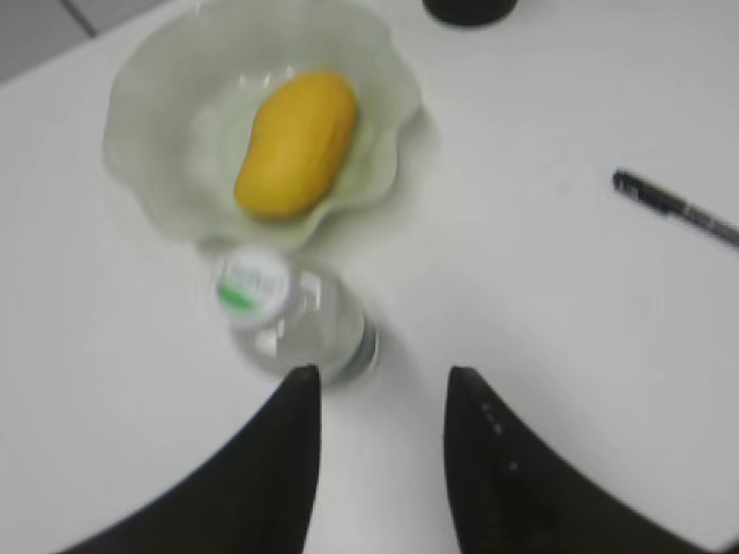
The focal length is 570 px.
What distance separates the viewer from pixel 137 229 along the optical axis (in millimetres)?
414

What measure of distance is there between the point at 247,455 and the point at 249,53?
40.6cm

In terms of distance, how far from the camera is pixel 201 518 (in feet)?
0.222

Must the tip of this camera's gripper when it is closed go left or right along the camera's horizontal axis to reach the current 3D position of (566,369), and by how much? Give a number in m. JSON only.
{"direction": "right", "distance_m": 0.116}

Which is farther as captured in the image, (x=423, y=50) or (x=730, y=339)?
(x=423, y=50)

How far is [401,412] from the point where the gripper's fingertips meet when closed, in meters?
0.236

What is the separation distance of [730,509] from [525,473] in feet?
1.018

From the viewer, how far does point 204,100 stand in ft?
1.430

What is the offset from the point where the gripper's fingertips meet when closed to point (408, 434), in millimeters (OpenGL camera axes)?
(21, -72, -223)

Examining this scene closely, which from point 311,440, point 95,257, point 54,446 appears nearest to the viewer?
point 311,440

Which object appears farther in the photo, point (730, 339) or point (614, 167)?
point (614, 167)

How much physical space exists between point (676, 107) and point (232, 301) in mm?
344

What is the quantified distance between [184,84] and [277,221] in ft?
0.445

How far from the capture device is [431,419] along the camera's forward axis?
0.344m

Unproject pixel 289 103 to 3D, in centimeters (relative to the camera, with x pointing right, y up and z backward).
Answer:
(-5.2, 9.9, -37.0)

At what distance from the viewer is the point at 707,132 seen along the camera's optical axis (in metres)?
0.387

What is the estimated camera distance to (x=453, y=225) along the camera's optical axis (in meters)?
0.385

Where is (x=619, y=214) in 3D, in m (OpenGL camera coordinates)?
(0.164, 0.028, -0.374)

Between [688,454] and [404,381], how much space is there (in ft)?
0.538

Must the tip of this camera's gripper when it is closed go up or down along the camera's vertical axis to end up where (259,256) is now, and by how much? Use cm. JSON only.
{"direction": "up", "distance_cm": 3.5}

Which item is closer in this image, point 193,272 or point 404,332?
point 404,332

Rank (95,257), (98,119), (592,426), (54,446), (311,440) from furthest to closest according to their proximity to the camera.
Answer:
(98,119) → (95,257) → (54,446) → (592,426) → (311,440)

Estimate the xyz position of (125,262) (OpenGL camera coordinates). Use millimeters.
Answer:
(-173, -4, -406)

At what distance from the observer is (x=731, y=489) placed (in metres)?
0.314

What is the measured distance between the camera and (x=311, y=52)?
0.428m

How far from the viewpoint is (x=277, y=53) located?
1.435ft

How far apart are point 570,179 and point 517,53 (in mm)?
110
